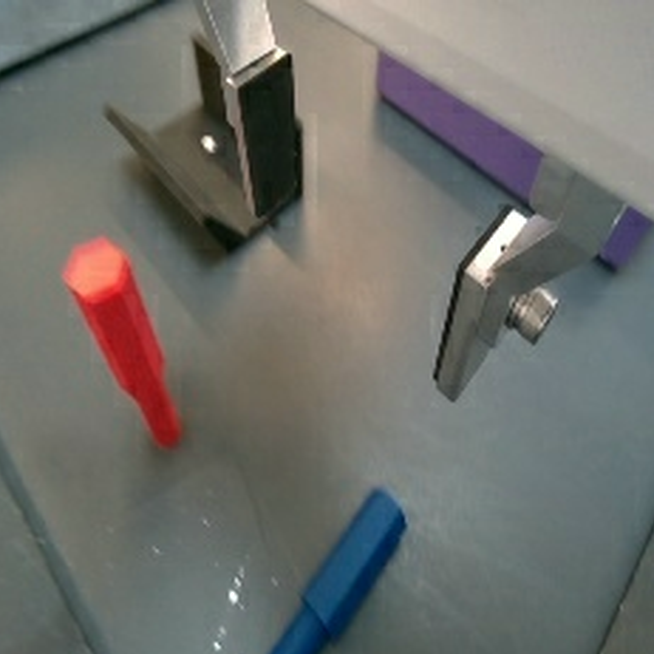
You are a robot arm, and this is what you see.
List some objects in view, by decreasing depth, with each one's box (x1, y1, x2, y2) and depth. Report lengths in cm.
- purple block: [377, 54, 651, 269], 33.4 cm
- black metal bracket: [105, 37, 303, 249], 33.1 cm
- red plastic peg: [62, 238, 181, 447], 16.7 cm

